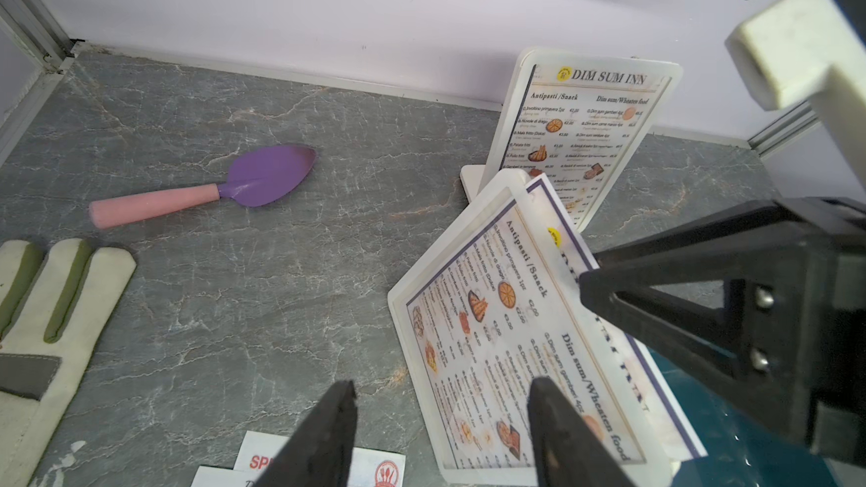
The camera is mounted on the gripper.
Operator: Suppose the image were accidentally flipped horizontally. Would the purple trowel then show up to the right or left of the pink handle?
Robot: left
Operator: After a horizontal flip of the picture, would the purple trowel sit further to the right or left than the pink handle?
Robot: left
